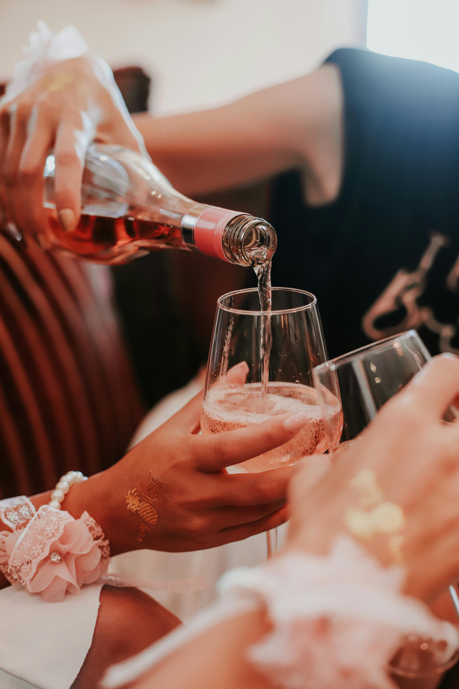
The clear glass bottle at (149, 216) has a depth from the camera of 446 mm.
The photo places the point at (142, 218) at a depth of 450 mm.
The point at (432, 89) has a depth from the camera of 582 mm.
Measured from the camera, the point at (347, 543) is 239 mm away.
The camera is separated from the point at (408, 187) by 602 mm.
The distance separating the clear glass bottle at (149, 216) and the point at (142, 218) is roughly 6 mm.
